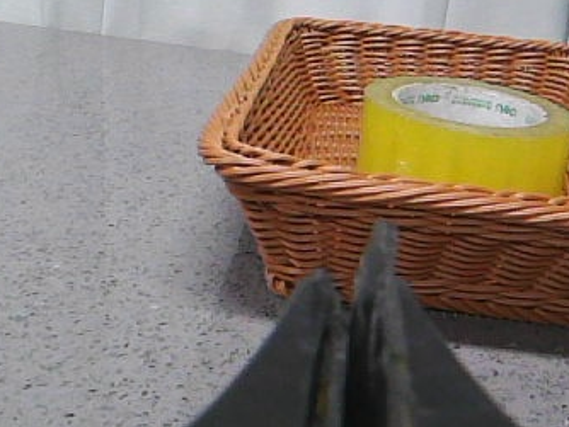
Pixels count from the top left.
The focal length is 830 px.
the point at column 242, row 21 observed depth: 77.8cm
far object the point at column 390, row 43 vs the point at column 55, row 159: the point at column 390, row 43
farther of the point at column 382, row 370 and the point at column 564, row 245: the point at column 564, row 245
